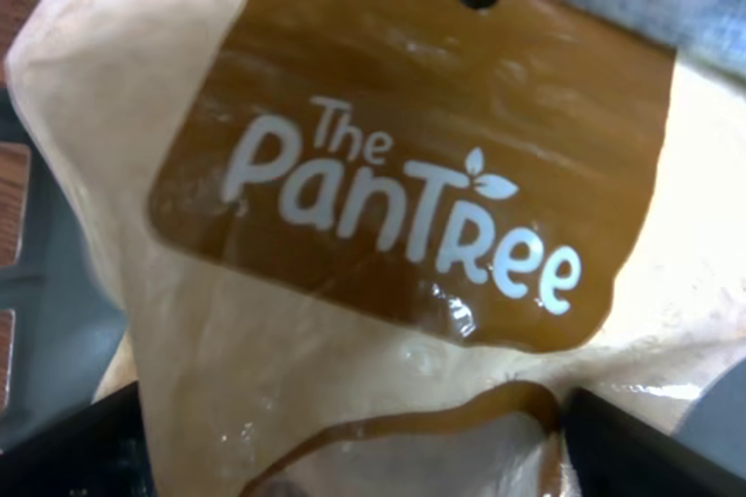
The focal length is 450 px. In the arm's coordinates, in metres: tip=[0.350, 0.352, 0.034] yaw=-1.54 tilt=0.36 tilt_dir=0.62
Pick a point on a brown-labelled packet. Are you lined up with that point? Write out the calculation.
Brown-labelled packet: pixel (303, 384)
Where the gripper would land: (358, 408)
Error right in the picture ≈ -0.006 m
Error up in the picture ≈ 0.013 m
Picture right, in the arm's axes = (cos(yaw), sin(yaw)) = (cos(-1.54), sin(-1.54)) = (0.031, -1.000)
Picture up, in the arm's axes = (-sin(yaw), cos(yaw)) = (1.000, 0.031)
Move = error right × picture right + error up × picture up = -0.006 × (0.031, -1.000) + 0.013 × (1.000, 0.031) = (0.013, 0.006) m
Goal = tip + move = (0.350, 0.352) + (0.013, 0.006) = (0.363, 0.358) m
Length of the move = √(0.013² + 0.006²) = 0.014 m
Lined up (within 0.02 m)? 0.014 < 0.02, so yes
